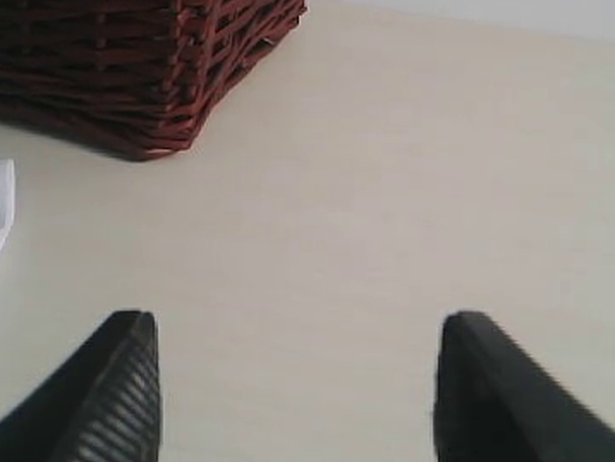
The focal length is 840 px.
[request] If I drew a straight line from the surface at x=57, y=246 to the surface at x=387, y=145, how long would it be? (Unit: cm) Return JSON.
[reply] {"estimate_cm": 20.2}
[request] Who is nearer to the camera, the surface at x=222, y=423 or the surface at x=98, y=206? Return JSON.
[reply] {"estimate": "surface at x=222, y=423"}
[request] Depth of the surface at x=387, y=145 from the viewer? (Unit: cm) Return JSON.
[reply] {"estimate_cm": 50.1}
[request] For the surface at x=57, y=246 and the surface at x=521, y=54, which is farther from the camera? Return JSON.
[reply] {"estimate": "surface at x=521, y=54"}
